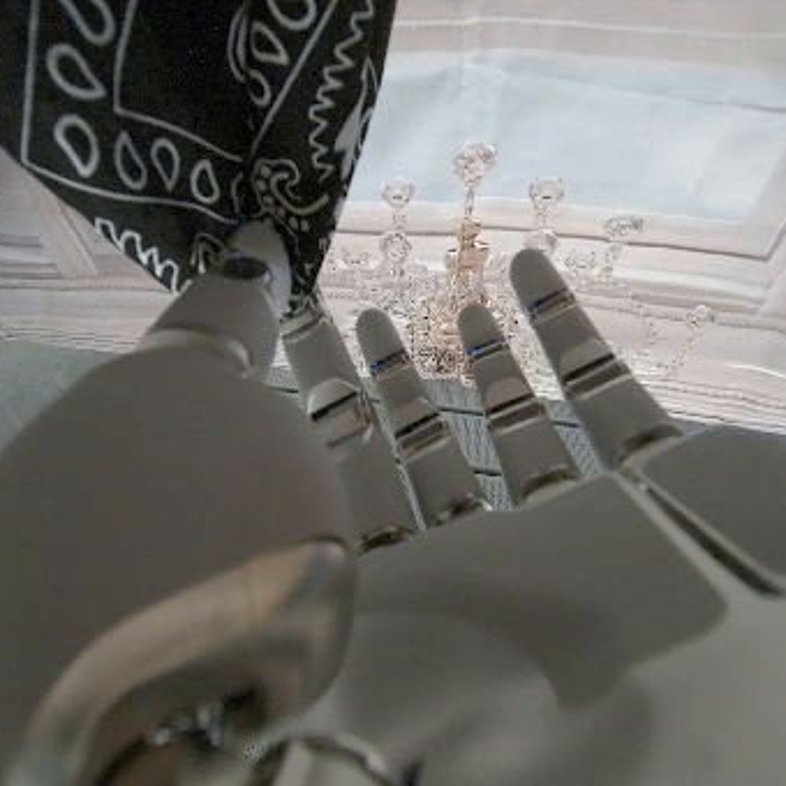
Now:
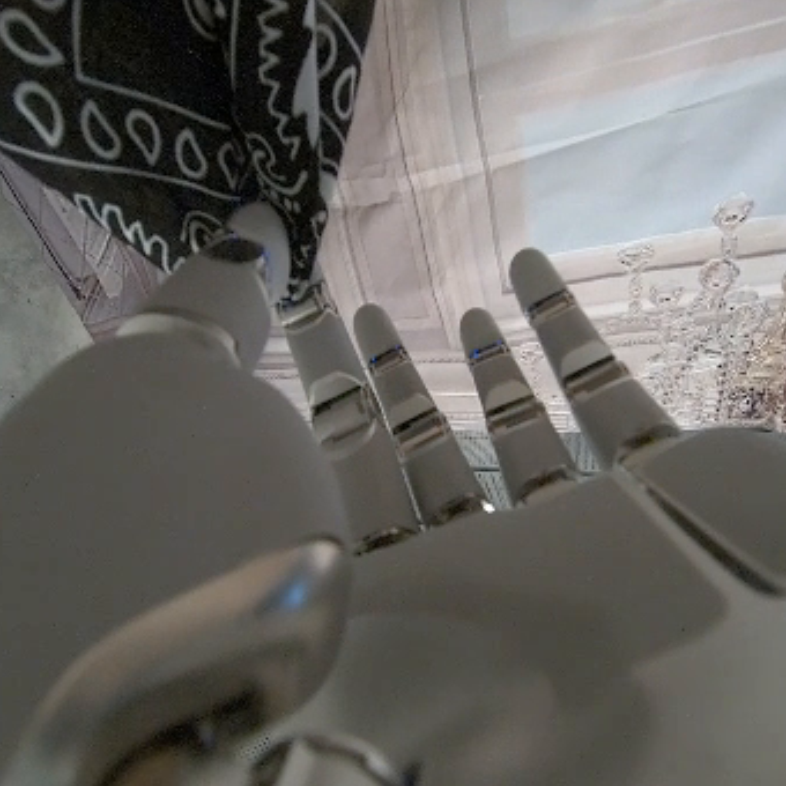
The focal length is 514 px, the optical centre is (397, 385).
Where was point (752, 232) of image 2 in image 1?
[415, 213]
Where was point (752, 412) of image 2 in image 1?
[440, 368]
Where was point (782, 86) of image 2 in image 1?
[419, 86]
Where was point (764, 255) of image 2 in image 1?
[427, 235]
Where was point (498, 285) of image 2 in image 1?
hidden
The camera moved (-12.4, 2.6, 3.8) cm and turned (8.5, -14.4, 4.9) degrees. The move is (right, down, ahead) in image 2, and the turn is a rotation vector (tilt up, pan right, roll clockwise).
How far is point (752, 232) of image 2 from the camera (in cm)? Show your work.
In image 1: (415, 213)
Lens distortion: small, but non-square pixels can throw off triangulation
Estimated depth ≈ 32.1 cm
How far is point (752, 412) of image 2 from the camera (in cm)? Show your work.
In image 1: (440, 368)
Lens distortion: small
With the camera's turn undone = (440, 368) rotated by (-8.5, 14.4, -4.9) degrees = (578, 436)
Parallax in x = 578 − 752 = -174 px
Pixels from centre = 578 − 397 = 181 px
Depth = (focal length × move right − pixels from centre × move ahead) ÷ parallax = (514 × (-12.4) − 181 × 3.8) ÷ (-174) = (-6373.6 − 687.8) ÷ (-174) = -7061.4 ÷ (-174) = 40.6 cm
